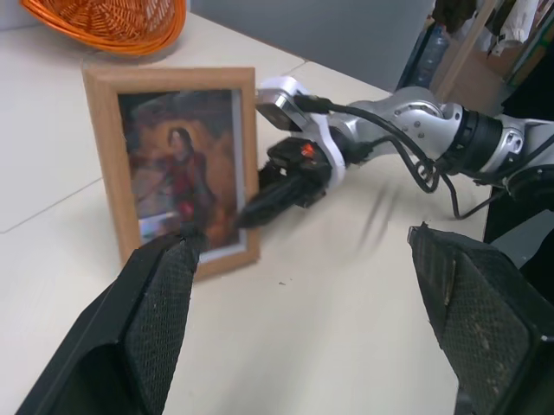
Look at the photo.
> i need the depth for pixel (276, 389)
9.4 in
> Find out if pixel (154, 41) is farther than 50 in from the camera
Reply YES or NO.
NO
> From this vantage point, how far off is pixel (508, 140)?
12.1 in
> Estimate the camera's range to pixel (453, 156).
12.6 in
